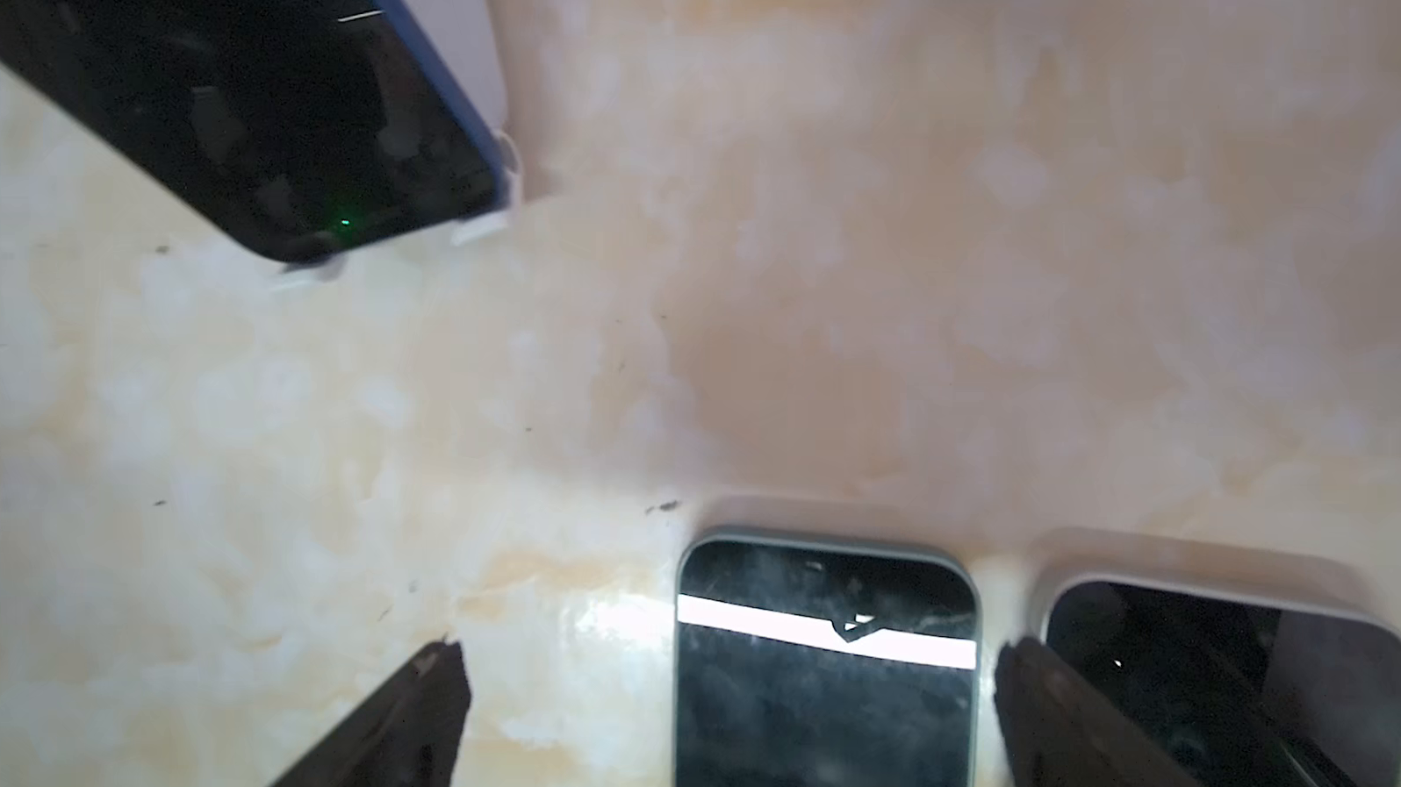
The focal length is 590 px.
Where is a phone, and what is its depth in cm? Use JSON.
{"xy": [828, 634], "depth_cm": 14.1}
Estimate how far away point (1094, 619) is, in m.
0.130
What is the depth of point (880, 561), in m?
0.137
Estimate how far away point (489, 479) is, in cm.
16.3
